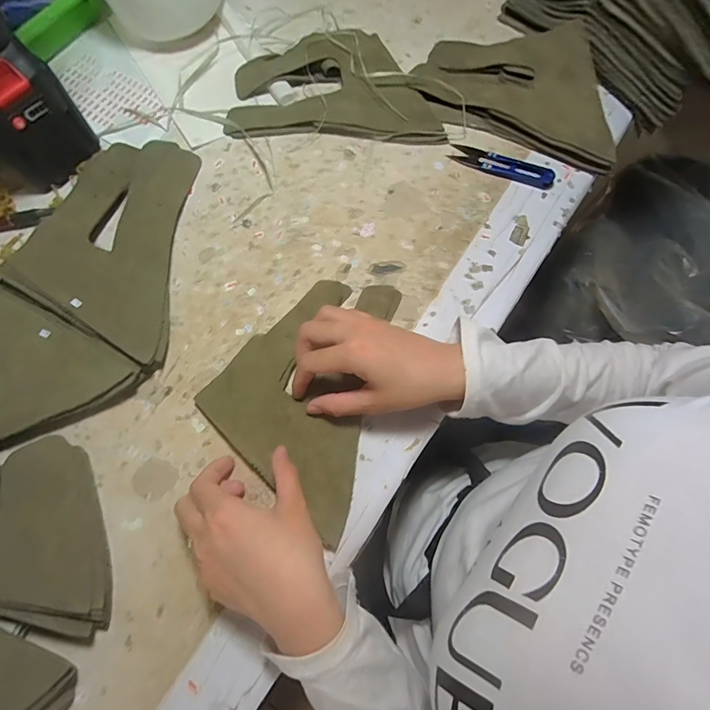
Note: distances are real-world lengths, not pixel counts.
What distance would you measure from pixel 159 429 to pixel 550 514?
28.7 cm

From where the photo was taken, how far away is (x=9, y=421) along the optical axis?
1.049 ft

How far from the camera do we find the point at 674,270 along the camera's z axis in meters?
0.515

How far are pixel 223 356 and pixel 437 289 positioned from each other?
19.9cm

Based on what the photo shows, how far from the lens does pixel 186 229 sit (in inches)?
15.47

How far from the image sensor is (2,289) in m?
0.352

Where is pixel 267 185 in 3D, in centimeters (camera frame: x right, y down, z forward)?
(-8.6, -16.6, 40.7)

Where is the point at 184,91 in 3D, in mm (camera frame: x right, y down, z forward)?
(-172, -264, 418)

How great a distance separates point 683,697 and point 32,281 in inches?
18.53

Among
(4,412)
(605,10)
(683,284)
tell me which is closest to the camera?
(4,412)

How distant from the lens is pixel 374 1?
47.0cm

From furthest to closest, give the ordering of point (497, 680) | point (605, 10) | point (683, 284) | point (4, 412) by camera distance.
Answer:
point (683, 284)
point (605, 10)
point (4, 412)
point (497, 680)

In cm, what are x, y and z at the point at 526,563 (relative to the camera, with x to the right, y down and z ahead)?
(8.8, 10.7, 21.3)

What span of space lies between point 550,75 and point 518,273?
216mm

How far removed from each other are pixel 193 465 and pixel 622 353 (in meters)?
0.370

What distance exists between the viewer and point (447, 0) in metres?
0.477

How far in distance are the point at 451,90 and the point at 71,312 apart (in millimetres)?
416

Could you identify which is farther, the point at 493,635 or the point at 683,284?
the point at 683,284

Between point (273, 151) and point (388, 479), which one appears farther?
point (273, 151)

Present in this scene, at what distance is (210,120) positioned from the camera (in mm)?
425

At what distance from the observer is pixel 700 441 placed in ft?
0.633

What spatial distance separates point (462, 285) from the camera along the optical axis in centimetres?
38.2

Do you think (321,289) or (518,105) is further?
(518,105)
